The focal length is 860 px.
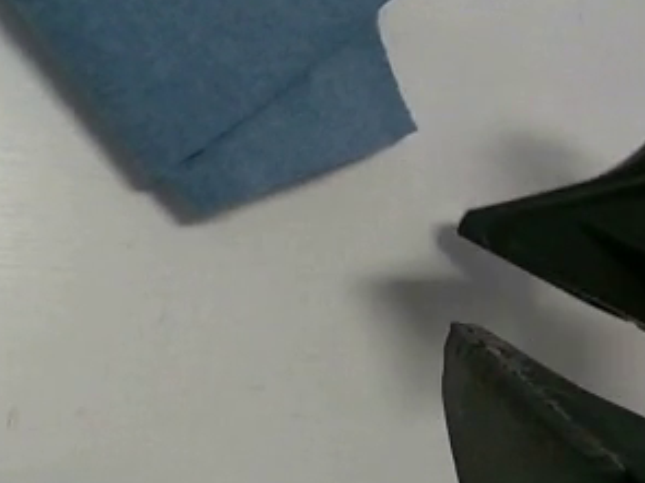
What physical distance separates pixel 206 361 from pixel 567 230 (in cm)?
15.1

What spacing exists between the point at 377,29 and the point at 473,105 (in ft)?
0.27

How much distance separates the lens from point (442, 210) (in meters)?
0.44

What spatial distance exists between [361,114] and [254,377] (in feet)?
0.43

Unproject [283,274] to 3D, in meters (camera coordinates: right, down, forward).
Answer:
(-0.017, 0.014, 0.368)

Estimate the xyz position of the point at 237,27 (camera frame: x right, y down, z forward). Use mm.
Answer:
(-34, -85, 340)

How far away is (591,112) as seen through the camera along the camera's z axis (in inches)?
21.69

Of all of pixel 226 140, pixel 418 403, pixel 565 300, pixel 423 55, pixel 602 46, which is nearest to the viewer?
pixel 226 140

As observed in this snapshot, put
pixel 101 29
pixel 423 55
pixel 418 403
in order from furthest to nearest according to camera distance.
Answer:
pixel 423 55
pixel 418 403
pixel 101 29

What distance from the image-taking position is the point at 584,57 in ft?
1.82

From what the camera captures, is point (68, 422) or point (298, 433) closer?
point (68, 422)

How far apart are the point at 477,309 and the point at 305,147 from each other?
141 millimetres

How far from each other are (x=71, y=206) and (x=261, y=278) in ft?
0.29

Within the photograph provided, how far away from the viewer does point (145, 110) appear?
1.051ft

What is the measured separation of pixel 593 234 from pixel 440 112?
131mm

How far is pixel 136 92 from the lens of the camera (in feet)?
1.04

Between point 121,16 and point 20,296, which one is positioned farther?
point 121,16

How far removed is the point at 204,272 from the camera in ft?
1.12

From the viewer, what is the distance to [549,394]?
10.9 centimetres

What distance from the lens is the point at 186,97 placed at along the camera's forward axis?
32.8 cm

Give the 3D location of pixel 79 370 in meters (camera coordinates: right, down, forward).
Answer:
(-0.087, 0.046, 0.300)

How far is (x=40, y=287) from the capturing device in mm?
295

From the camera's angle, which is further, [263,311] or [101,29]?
[263,311]
